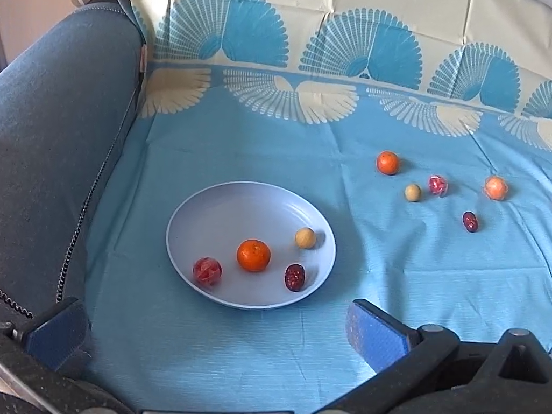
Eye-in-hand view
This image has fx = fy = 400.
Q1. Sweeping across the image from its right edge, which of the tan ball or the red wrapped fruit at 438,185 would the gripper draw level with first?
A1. The red wrapped fruit.

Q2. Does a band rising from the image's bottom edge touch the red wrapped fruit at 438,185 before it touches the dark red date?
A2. No.

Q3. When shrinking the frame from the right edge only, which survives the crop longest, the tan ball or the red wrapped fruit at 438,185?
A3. The tan ball.

